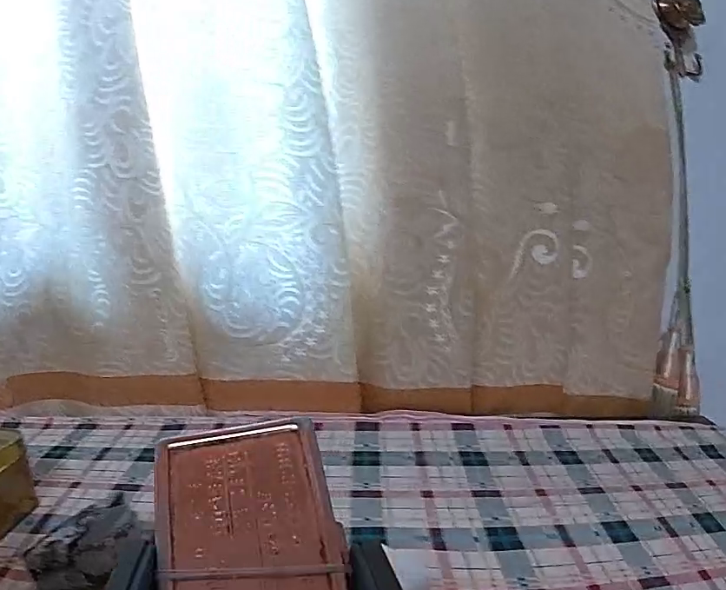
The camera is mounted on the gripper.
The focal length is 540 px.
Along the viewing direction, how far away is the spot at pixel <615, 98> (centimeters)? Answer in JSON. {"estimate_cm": 42.8}
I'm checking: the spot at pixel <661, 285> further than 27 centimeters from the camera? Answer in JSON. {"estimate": true}
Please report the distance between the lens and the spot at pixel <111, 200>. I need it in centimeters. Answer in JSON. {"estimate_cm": 41.1}
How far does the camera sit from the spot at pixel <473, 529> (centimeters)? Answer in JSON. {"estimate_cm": 29.7}
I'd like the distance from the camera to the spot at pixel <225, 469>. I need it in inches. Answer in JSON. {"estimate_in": 4.7}
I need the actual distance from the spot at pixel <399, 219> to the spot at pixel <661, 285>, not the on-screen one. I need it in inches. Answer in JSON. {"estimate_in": 10.6}
